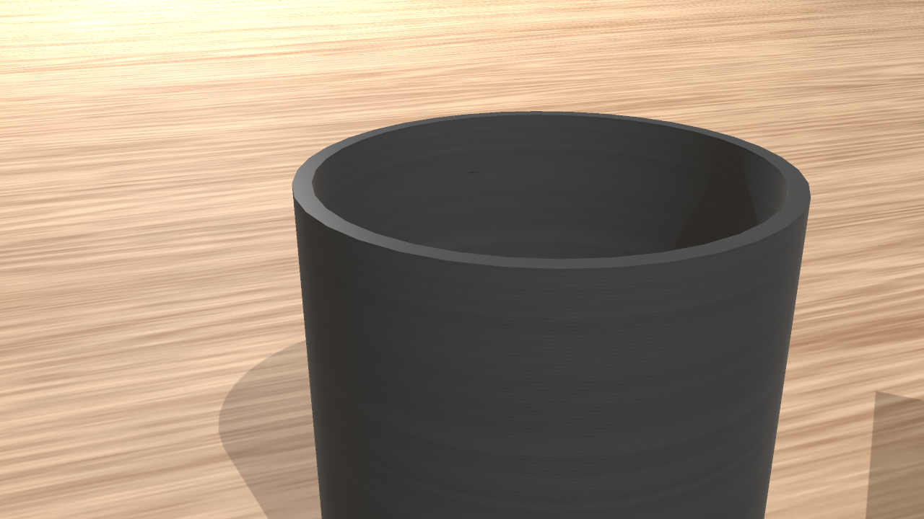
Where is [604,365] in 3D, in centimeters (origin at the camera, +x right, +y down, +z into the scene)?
(1.8, 1.3, 11.2)

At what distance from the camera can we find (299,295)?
11.23 inches

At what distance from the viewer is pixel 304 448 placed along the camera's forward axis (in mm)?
208

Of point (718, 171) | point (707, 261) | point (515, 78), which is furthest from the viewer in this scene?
point (515, 78)

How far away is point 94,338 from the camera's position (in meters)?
0.260

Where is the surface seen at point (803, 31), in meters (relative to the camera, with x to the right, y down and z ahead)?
(0.288, -0.192, 0.761)

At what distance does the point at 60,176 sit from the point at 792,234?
363 mm

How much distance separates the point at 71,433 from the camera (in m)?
0.215

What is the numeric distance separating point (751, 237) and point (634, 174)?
0.062 metres

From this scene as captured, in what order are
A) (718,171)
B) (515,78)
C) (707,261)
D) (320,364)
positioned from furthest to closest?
(515,78), (718,171), (320,364), (707,261)

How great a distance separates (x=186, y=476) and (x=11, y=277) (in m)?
0.142

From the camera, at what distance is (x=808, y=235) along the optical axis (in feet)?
1.077

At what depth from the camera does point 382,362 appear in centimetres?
12.1

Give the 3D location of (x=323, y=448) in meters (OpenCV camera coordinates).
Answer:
(-0.022, 0.030, 0.143)

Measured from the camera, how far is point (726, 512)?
0.131 metres

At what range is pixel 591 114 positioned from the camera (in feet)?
0.580

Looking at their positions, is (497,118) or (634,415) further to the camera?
(497,118)

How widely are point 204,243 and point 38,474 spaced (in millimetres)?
139

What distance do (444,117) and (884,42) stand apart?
2.112 feet

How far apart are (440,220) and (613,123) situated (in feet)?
0.127

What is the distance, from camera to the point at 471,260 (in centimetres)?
10.9

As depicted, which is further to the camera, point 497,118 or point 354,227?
point 497,118
